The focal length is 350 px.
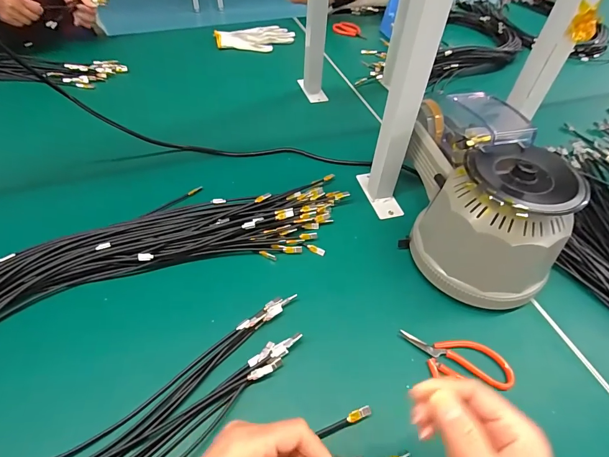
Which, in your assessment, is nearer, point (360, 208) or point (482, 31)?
point (360, 208)

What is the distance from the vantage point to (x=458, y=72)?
0.829m

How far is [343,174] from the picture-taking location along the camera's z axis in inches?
22.60

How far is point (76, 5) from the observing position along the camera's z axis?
2.751ft

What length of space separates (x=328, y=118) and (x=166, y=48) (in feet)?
1.644

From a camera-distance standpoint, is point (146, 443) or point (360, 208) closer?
point (146, 443)

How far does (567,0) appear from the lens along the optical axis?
39.3 centimetres

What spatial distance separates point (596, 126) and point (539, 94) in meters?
0.371

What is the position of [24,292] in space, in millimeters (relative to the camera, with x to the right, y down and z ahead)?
(-325, 74, 408)

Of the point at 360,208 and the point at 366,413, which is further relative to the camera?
the point at 360,208

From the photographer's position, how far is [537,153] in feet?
1.275

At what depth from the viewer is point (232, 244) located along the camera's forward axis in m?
0.460

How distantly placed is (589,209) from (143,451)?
0.636m

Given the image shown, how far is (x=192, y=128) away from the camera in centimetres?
66.5

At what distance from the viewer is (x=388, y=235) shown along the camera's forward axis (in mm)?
488

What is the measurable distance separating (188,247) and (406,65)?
1.089 feet

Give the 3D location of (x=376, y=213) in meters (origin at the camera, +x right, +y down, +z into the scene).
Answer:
(0.107, -0.022, 0.519)

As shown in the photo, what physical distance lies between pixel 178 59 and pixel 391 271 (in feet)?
2.463

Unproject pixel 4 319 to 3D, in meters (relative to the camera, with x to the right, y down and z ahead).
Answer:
(-0.338, 0.103, 0.398)

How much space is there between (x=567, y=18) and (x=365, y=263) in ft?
1.190

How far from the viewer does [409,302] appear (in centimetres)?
41.7

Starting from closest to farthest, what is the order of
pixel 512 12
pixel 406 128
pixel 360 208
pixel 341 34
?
1. pixel 406 128
2. pixel 360 208
3. pixel 341 34
4. pixel 512 12

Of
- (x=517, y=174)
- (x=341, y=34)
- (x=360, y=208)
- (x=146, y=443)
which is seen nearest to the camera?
(x=146, y=443)
